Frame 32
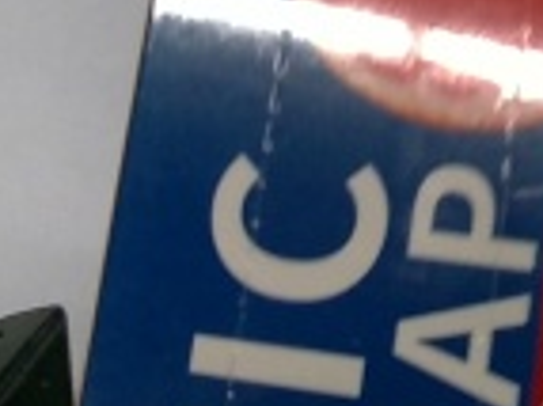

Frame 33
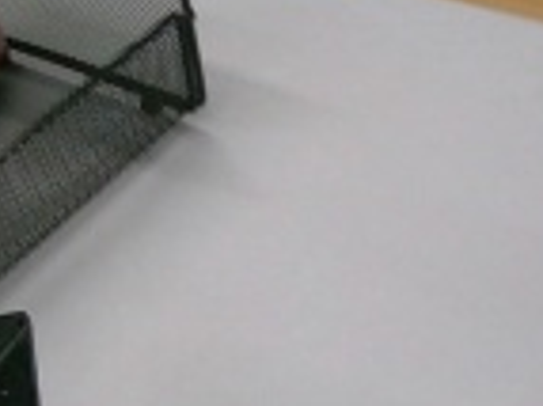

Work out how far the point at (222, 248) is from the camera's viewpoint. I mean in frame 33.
0.330 metres
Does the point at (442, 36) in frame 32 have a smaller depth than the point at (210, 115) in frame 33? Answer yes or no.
Yes
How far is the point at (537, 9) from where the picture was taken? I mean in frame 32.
0.068 metres
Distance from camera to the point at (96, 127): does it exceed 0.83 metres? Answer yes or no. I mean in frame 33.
No
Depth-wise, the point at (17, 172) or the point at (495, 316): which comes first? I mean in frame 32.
The point at (495, 316)
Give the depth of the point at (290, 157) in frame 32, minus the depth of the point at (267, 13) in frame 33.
-0.389 metres
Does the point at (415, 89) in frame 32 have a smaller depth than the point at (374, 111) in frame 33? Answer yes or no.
Yes
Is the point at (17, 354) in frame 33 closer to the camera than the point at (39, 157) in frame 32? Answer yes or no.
Yes
